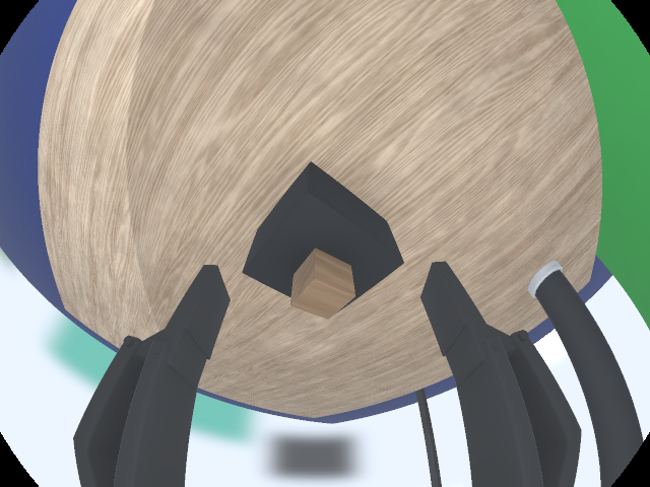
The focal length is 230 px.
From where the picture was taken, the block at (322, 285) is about 6 inches away.
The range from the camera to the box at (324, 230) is 7 inches.
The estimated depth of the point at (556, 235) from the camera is 10 inches.
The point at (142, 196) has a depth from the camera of 9 inches.
